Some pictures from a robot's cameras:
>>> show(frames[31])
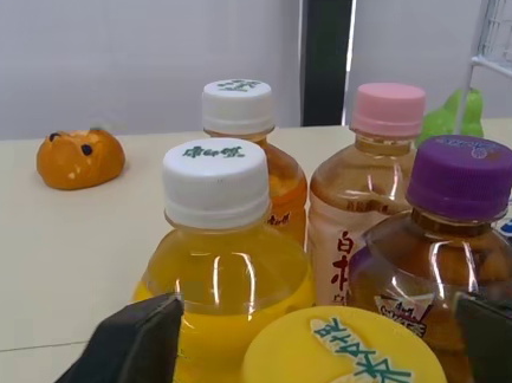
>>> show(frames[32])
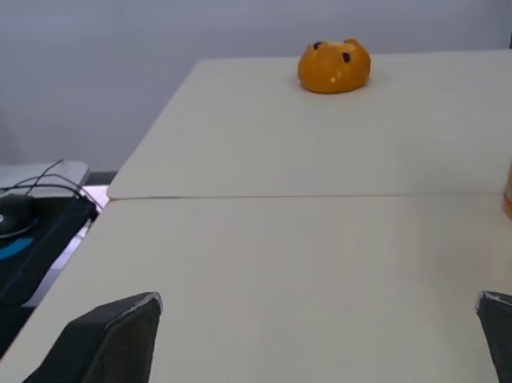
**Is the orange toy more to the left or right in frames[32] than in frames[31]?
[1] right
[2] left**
[1] right

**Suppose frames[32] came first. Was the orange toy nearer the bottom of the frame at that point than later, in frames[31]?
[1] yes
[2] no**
[2] no

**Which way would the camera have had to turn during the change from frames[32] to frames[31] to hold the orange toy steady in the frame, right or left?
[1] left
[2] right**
[1] left

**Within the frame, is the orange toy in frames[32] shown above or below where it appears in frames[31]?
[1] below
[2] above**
[2] above

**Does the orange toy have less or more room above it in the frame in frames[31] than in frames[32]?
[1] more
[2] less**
[1] more

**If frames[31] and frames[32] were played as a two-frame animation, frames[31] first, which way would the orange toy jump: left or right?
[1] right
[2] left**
[1] right

